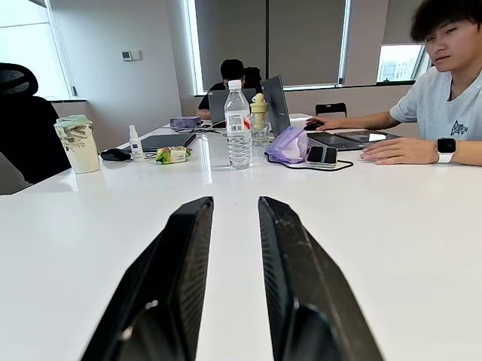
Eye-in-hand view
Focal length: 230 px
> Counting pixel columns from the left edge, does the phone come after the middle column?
yes
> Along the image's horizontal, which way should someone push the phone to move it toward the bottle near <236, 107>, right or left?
left
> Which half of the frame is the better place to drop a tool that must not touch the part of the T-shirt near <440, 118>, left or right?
left
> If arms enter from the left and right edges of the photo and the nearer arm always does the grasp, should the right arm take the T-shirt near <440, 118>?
yes
